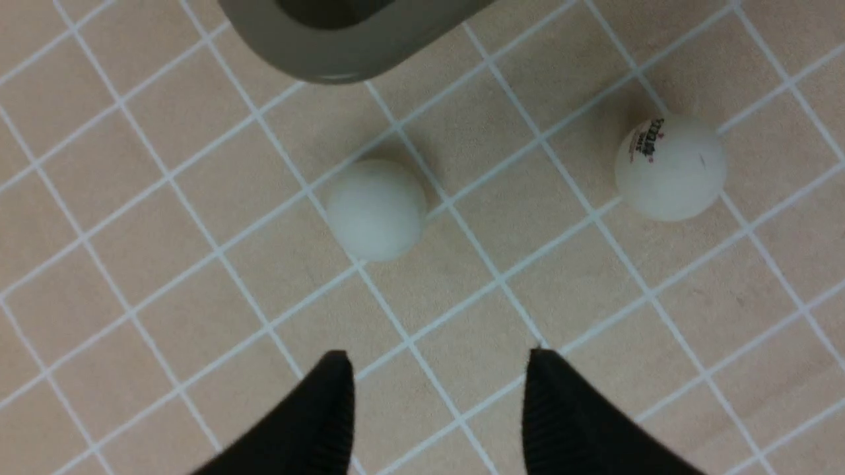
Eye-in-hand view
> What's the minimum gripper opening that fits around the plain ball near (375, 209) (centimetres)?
3.8
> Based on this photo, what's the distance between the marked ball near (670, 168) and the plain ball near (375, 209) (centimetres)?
10.6
